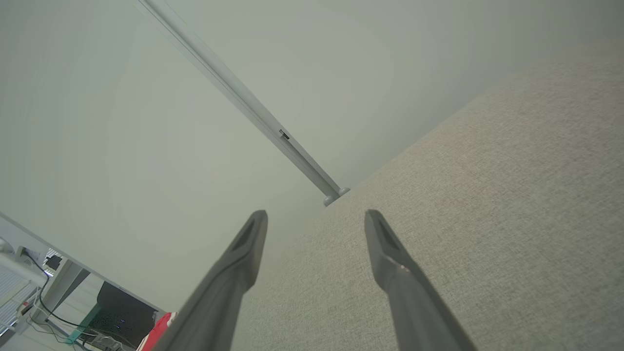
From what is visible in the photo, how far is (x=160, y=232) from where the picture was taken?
89.2 cm

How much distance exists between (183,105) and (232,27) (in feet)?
0.815

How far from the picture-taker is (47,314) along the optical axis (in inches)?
49.94

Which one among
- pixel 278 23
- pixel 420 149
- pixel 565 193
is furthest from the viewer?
pixel 278 23

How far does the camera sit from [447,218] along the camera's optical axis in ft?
0.763

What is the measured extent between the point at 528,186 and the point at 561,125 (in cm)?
8.0

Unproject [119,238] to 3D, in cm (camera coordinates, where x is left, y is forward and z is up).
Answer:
(74.6, 91.3, -17.3)

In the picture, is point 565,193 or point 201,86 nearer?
point 565,193

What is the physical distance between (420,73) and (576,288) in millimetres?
590

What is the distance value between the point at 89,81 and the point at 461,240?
3.063 feet

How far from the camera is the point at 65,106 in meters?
0.676

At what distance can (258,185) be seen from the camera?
0.782m

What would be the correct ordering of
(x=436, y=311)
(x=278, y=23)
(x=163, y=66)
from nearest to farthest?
(x=436, y=311)
(x=278, y=23)
(x=163, y=66)

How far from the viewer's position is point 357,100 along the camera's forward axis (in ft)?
2.072

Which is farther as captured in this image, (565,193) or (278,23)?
(278,23)

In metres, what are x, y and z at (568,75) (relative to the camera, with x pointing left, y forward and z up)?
(-0.292, 0.258, 0.135)

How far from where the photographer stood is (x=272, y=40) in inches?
22.71

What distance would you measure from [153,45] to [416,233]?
750 mm

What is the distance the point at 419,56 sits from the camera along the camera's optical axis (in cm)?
57.3

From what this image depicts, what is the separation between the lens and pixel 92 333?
1471 mm

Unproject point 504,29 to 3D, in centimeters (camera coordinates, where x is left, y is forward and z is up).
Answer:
(-44.1, 53.0, 37.9)

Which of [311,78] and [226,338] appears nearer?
[226,338]

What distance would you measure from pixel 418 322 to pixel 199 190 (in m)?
0.840
